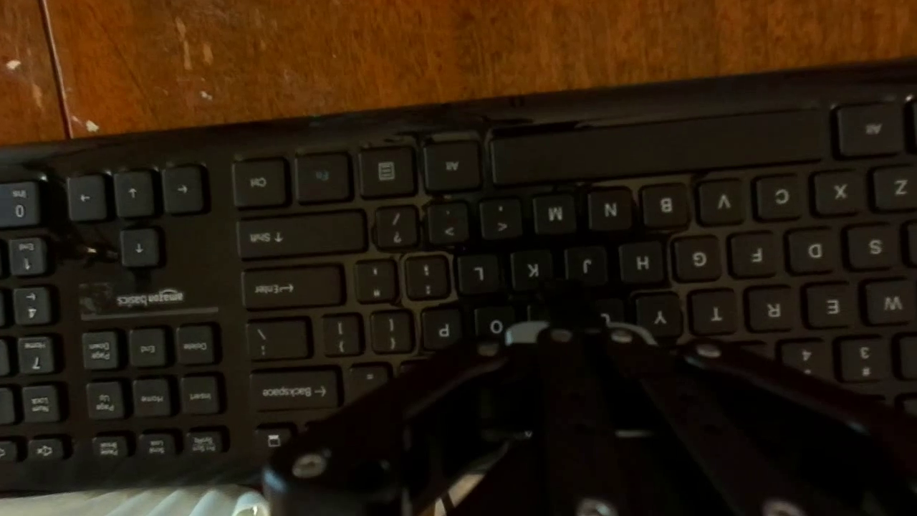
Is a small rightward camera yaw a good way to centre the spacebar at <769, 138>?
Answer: yes
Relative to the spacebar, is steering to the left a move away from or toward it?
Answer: away from
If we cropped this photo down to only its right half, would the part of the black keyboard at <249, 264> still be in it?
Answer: no
